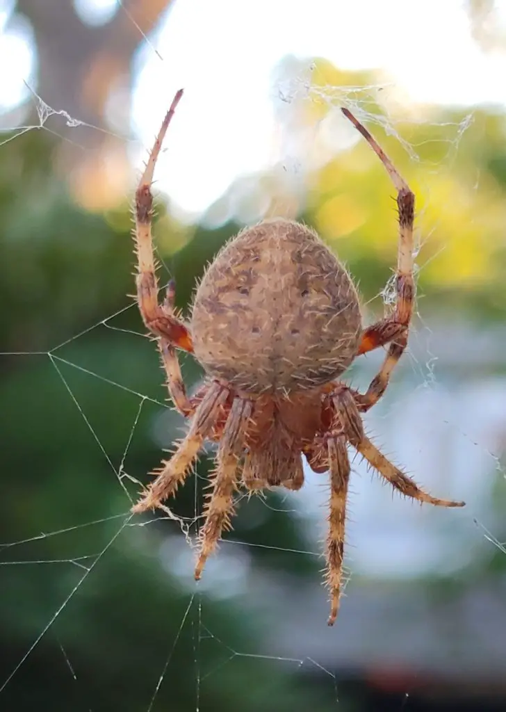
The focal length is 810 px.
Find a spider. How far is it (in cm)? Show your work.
Location: (273, 363)
Endpoints: (179, 94), (329, 624)
Apparent size = sqrt((329 - 179)**2 + (624 - 94)**2) = 551 px
True size ~ 4.0 cm
Distance from the camera = focal length * true size / apparent size = 810 * 4.0 / 551 = 5.9 cm
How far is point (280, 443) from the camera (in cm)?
6.4
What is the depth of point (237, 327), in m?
0.056
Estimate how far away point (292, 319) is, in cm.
5.5
